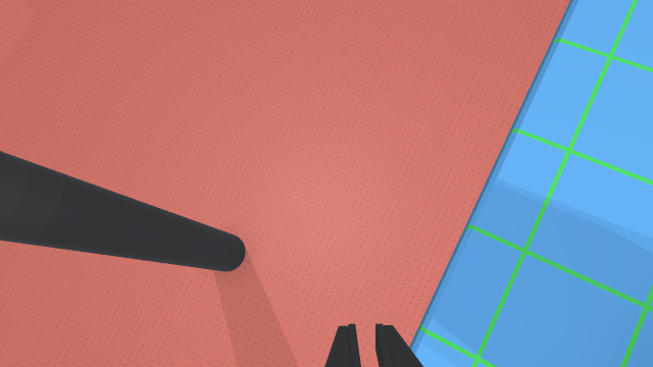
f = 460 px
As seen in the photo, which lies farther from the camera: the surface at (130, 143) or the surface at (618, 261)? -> The more distant is the surface at (130, 143).
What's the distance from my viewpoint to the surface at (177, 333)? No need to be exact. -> The camera is 107 cm from the surface at (177, 333).
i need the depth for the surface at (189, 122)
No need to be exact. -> The surface at (189, 122) sits about 120 cm away.
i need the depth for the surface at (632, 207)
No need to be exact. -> Around 18 cm.
